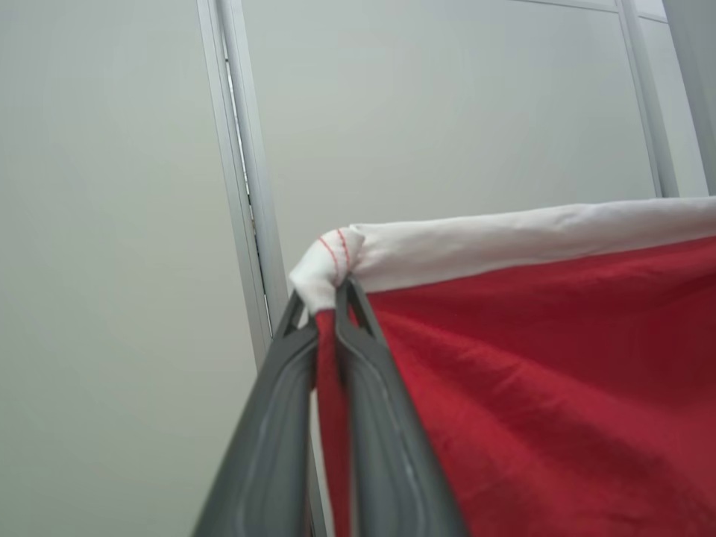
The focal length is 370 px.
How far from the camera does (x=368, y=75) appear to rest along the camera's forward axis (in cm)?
66.2

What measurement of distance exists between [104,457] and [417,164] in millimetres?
681

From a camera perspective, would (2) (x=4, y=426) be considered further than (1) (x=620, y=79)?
No

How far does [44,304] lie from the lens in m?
0.46

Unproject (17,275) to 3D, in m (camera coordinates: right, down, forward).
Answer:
(-0.453, 0.010, 0.451)

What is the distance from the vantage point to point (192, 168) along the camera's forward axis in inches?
21.56

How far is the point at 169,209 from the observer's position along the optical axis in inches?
20.92

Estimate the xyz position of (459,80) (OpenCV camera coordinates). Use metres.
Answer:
(0.203, -0.380, 0.736)

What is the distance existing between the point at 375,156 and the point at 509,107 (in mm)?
344

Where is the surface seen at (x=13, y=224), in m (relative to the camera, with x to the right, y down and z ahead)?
(-0.463, -0.059, 0.452)

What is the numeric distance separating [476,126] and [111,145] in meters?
0.66

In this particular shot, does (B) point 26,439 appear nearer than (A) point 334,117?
Yes

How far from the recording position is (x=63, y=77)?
48.2cm

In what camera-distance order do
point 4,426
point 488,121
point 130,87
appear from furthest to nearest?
point 488,121 → point 130,87 → point 4,426

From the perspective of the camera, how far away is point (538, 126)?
810mm

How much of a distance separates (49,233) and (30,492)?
1.125ft

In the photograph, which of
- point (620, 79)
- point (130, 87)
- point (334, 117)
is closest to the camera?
point (130, 87)

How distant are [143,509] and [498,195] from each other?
0.81 metres

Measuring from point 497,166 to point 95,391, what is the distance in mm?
802

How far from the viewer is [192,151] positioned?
548 mm

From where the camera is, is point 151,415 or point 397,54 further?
point 397,54

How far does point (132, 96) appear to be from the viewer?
517mm

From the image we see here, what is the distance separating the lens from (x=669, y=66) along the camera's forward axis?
915 mm
